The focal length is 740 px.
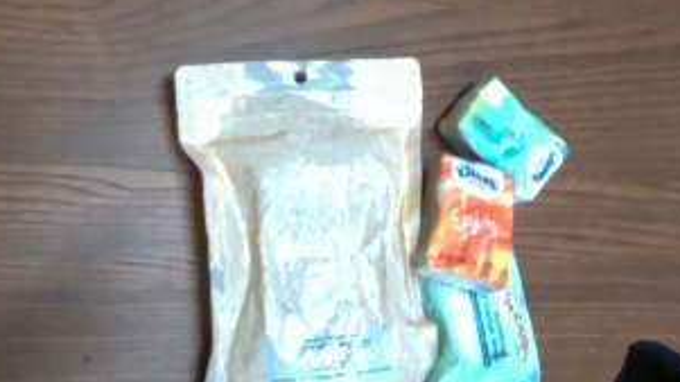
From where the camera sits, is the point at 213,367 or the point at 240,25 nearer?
the point at 213,367

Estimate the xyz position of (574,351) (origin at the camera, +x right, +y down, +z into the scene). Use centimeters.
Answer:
(15.8, 10.8, 53.5)

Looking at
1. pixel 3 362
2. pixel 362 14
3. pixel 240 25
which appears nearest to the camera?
pixel 3 362

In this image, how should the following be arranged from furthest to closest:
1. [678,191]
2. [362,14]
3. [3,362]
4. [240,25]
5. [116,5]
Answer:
1. [678,191]
2. [362,14]
3. [240,25]
4. [116,5]
5. [3,362]

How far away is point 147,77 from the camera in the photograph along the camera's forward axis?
0.440 m

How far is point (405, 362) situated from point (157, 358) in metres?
0.147

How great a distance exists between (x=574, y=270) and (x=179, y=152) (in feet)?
0.947

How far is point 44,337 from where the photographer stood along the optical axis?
410 millimetres

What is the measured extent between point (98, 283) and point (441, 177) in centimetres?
21.6

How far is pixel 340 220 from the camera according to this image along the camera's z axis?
1.462 feet

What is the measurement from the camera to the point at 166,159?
0.441 m

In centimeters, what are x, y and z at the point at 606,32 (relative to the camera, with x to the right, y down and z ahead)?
(20.0, -12.1, 56.9)

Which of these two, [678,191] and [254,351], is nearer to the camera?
[254,351]

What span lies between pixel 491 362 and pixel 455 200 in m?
0.103

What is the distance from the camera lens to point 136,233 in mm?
432

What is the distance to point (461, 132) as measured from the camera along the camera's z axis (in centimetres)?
48.9

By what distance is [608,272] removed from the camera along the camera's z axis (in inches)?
21.69

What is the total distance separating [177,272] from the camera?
0.439m

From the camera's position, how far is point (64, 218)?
0.418 meters

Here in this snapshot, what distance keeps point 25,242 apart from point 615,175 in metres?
0.411

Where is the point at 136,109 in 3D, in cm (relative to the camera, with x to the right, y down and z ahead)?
(-12.5, -4.9, 43.6)

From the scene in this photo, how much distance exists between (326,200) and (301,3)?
136mm
